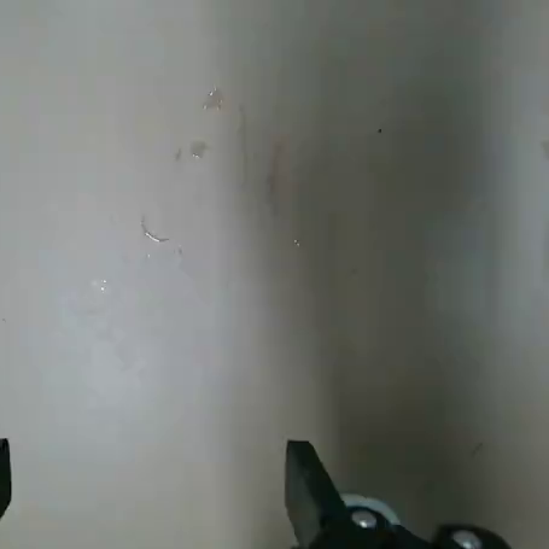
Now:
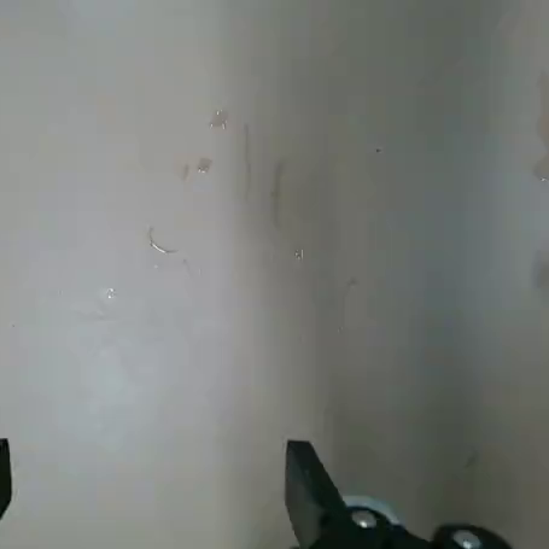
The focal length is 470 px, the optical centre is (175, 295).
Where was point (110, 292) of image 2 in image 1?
[103, 285]
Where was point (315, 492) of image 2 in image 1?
on the gripper
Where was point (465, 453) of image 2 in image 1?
[469, 443]
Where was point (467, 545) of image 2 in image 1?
on the gripper
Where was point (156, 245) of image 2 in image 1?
[149, 235]
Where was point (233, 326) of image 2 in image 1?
[231, 317]
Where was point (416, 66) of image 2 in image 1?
[419, 43]
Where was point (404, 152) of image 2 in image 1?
[407, 134]
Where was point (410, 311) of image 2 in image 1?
[413, 300]
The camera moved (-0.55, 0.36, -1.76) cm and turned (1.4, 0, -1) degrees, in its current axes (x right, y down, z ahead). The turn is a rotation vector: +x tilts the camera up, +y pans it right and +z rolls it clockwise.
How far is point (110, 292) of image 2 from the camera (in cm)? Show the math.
In image 1: (103, 285)
Lens distortion: small
Without the rotation = (103, 285) rotated by (-1.4, 0, 1) degrees = (103, 295)
Shift in x = 103 − 110 = -7 px, too small to triangulate
Estimated depth ≈ 56.5 cm
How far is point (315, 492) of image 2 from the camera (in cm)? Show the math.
In image 1: it moves with the camera, so can't triangulate
Estimated depth ≈ 10.9 cm
